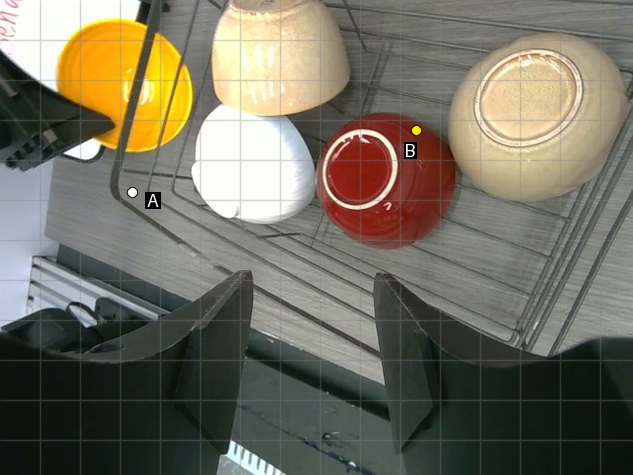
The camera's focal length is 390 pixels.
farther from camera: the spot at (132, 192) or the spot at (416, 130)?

spot at (132, 192)

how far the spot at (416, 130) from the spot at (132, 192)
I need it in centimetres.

42.7

